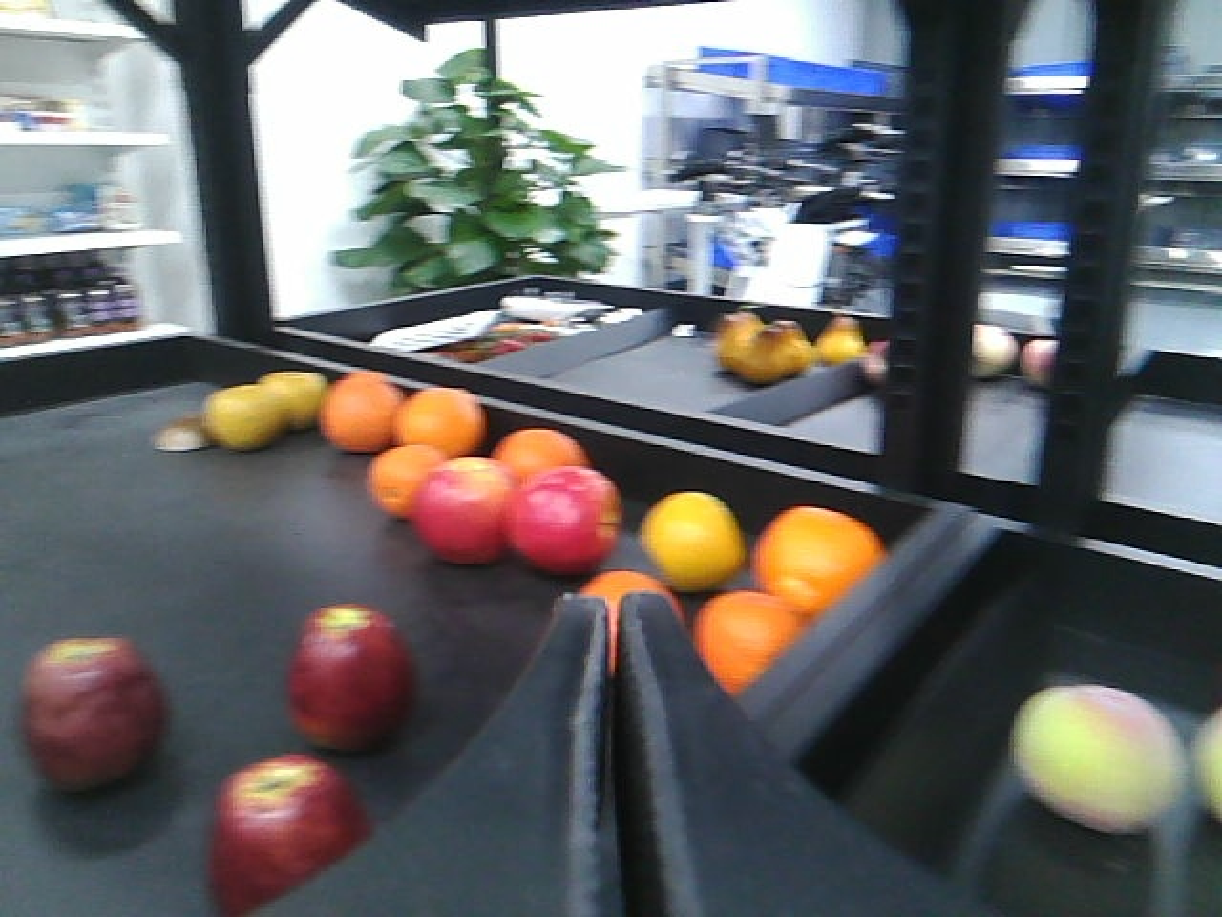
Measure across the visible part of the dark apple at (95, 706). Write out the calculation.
Real size ~ 7.8 cm
Edges: (95, 639), (95, 786)
Apparent size = 786 - 639 = 147 px
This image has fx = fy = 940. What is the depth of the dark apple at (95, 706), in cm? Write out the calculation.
Distance from the camera = focal length * real size / apparent size = 940 * 7.8 / 147 = 49.9 cm
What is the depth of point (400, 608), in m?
0.74
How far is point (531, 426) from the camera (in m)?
1.04
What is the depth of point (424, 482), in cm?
81.7
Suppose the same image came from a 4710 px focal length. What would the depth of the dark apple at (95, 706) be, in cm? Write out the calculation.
Distance from the camera = focal length * real size / apparent size = 4710 * 7.8 / 147 = 249.9 cm
